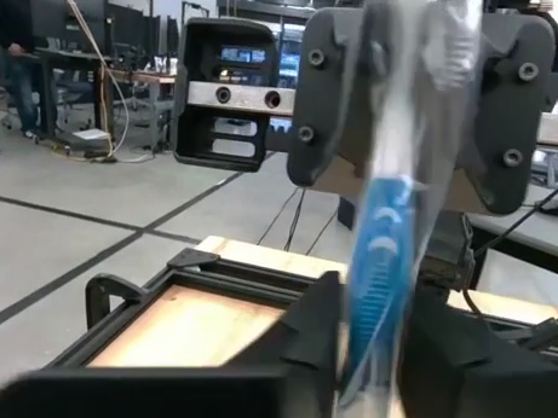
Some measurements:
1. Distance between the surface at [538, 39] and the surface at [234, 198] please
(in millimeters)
3302
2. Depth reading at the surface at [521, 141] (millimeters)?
104
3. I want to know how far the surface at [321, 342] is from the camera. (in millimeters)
66
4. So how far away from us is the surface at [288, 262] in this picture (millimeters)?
657
